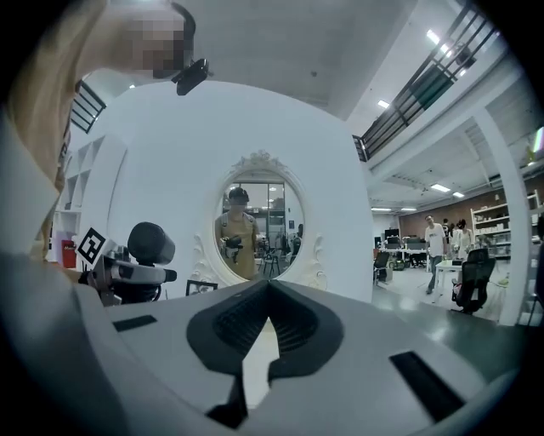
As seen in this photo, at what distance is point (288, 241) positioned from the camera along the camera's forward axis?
644 millimetres

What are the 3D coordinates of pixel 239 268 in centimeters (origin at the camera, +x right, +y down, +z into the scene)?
(-16.0, 25.8, 60.0)

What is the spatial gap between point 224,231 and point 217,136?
563mm

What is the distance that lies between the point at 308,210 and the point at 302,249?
193 millimetres

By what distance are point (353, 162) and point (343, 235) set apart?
1.670 ft

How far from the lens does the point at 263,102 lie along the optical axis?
769 mm

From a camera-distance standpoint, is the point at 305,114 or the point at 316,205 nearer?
the point at 316,205

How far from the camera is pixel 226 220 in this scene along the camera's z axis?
2.089 ft

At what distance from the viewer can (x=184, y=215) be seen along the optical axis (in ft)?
1.883

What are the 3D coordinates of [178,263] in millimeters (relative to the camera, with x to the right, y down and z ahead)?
(-456, 231, 530)

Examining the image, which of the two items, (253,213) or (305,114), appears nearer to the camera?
(253,213)

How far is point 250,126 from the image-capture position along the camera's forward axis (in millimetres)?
700

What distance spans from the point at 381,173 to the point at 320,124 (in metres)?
2.480

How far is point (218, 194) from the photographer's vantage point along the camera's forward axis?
610 millimetres

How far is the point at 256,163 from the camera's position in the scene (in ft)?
2.085

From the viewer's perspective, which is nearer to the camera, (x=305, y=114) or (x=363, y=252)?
(x=363, y=252)

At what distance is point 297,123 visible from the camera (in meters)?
0.749
